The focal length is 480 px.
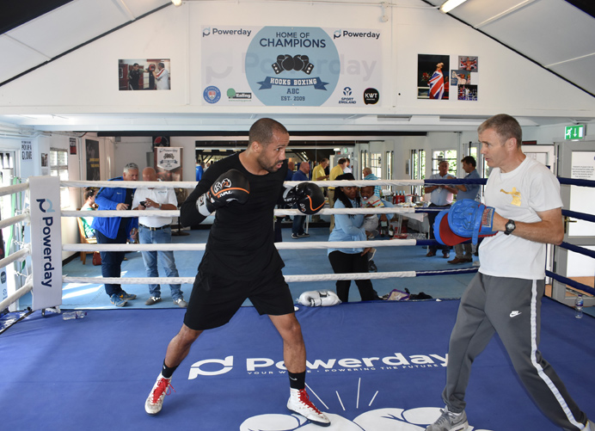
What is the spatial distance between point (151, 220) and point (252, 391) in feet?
8.63

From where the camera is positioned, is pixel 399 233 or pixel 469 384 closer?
pixel 469 384

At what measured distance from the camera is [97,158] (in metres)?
8.71

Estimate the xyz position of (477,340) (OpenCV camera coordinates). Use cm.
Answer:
(68, 47, 180)

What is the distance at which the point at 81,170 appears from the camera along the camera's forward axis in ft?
26.3

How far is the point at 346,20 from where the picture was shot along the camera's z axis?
12.7 ft

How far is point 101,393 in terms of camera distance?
2076 millimetres

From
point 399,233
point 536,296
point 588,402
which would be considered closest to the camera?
point 536,296

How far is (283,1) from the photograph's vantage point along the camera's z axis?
378 centimetres

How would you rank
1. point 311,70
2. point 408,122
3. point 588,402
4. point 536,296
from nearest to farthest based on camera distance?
point 536,296 → point 588,402 → point 311,70 → point 408,122

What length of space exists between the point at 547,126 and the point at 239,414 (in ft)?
18.8

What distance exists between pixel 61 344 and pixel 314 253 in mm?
5324

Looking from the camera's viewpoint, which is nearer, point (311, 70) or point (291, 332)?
point (291, 332)

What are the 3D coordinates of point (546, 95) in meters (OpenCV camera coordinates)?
(2.17, -1.04, 4.17)

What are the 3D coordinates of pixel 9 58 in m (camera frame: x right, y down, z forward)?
(-2.05, -1.11, 3.41)

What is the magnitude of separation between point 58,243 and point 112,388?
127cm

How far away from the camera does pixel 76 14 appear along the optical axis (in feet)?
10.8

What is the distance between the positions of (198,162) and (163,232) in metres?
5.86

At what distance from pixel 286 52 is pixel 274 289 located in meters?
2.46

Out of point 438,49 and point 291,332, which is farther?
point 438,49

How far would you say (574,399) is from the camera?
2.00m

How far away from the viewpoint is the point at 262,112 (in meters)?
3.89

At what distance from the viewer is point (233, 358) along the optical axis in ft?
7.95
